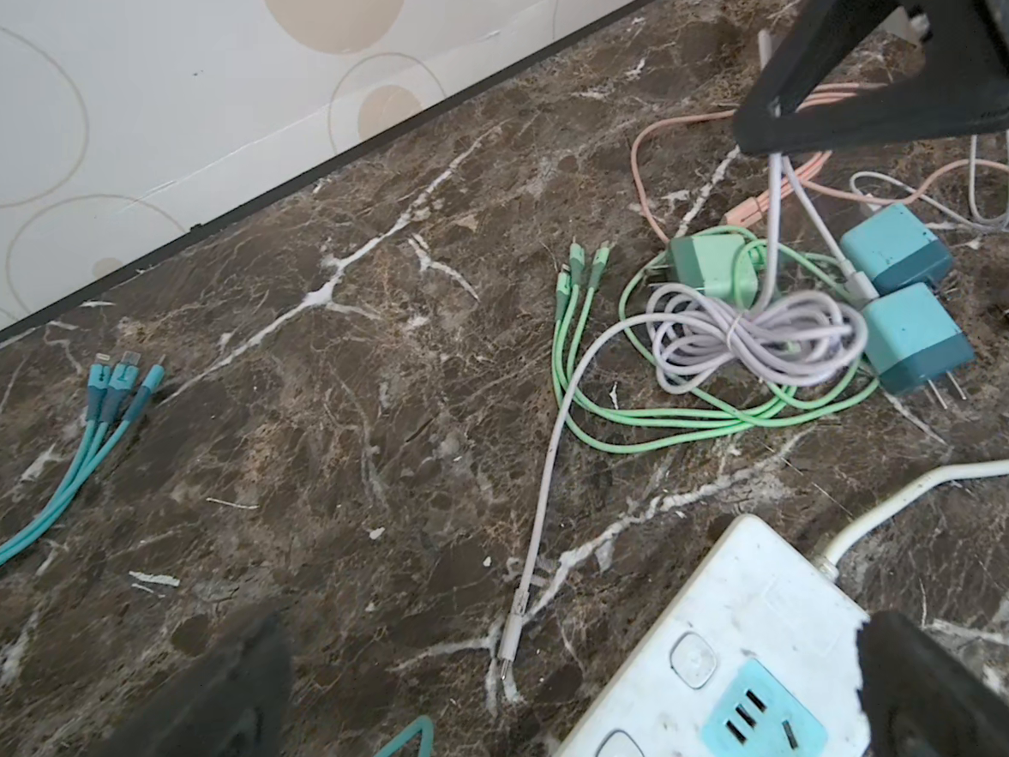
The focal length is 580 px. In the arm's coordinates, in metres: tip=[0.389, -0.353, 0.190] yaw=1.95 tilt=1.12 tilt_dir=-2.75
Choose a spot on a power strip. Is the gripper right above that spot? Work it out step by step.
Power strip: pixel (730, 606)
Spot straight below the gripper: (582, 729)
Offset right in the picture ≈ 0.060 m
Offset up in the picture ≈ 0.036 m
Picture right, in the arm's axes = (cos(yaw), sin(yaw)) = (cos(1.95), sin(1.95)) = (-0.370, 0.929)
Picture up, in the arm's axes = (-sin(yaw), cos(yaw)) = (-0.929, -0.370)
Move = offset right × picture right + offset up × picture up = 0.060 × (-0.370, 0.929) + 0.036 × (-0.929, -0.370) = (-0.056, 0.042) m
New position = tip + move = (0.389, -0.353) + (-0.056, 0.042) = (0.333, -0.311) m
Length of the move = √((-0.056)² + 0.042²) = 0.070 m
Lined up (within 0.02 m)? 0.070 ≥ 0.02, so no
